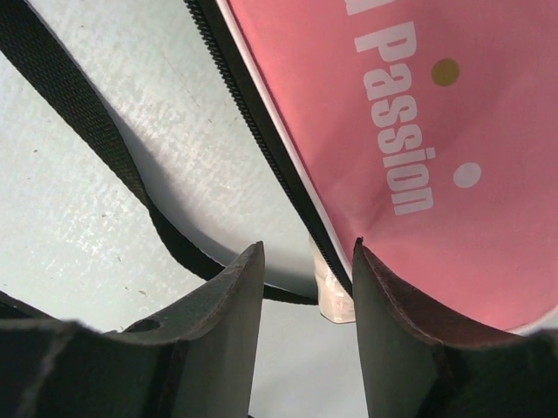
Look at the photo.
Find how much deeper the spot at (x=544, y=207) is than the spot at (x=240, y=268) in this image. Roughly is fine. Say it as you would aloud.
Fifty-five millimetres.
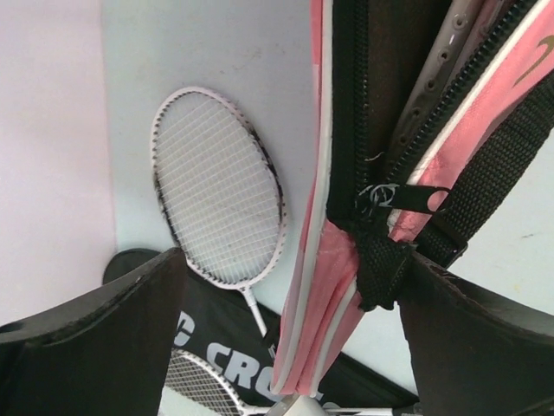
Find how much deeper the spot at (x=138, y=235) is than the spot at (x=537, y=229) in this image. Roughly is fine. Say it as you would aloud.
Three hundred six millimetres.
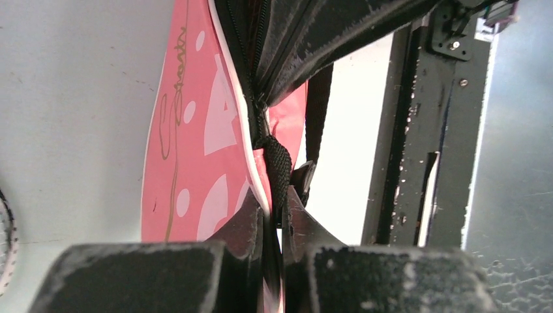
Find how much deeper the spot at (x=493, y=62) is than the spot at (x=135, y=223) in this image. Roughly is fine. Say it as you would aloud.
One hundred seven millimetres.
